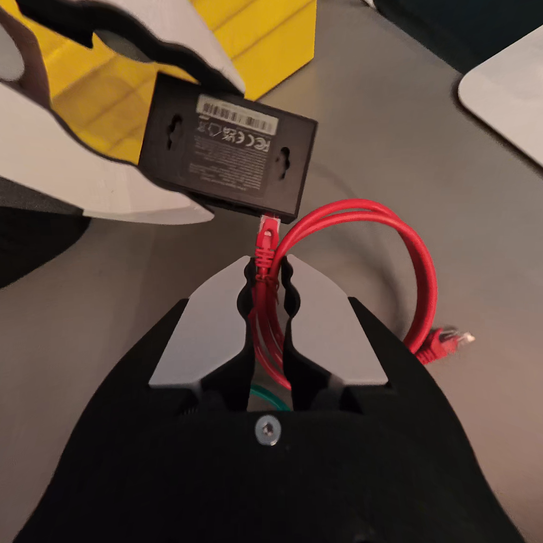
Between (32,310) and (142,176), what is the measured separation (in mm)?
274

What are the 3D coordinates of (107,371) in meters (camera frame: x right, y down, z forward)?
(-0.153, 0.093, 0.213)

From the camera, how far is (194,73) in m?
0.10

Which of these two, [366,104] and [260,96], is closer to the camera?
[366,104]

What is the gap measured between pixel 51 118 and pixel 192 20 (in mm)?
67

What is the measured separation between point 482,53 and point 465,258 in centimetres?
20.0

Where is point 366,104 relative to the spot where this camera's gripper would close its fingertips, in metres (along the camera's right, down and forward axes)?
(0.095, -0.158, 0.079)

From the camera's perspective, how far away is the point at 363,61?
0.24 meters

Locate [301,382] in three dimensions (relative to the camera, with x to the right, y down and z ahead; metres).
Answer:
(0.010, 0.035, 0.073)

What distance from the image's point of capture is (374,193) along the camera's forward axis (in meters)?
0.20

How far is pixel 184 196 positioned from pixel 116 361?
192 mm

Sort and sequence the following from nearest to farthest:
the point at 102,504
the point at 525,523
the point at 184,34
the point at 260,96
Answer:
the point at 102,504, the point at 184,34, the point at 525,523, the point at 260,96

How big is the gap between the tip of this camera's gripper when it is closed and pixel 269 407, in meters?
0.12

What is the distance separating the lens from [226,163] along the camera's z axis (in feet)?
0.38

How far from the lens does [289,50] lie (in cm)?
22.6

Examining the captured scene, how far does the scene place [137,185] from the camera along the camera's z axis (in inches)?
3.73

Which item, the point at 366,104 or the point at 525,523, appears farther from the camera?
the point at 366,104

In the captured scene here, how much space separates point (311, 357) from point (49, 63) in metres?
0.45

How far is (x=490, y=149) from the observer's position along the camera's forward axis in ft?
0.61

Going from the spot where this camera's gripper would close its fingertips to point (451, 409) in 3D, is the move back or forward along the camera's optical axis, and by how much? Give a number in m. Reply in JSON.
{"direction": "back", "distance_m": 0.087}

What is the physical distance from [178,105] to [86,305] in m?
0.23

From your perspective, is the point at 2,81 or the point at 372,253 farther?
the point at 372,253

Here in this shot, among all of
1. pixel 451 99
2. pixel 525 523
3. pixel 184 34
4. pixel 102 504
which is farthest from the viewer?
pixel 451 99

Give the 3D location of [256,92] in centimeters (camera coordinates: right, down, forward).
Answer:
(-1.6, -19.1, 24.3)

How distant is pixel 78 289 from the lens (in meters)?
0.24

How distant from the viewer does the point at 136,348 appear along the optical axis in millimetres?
74

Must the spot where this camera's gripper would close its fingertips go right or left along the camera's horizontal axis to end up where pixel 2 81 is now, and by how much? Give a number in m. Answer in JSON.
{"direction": "left", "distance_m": 0.079}
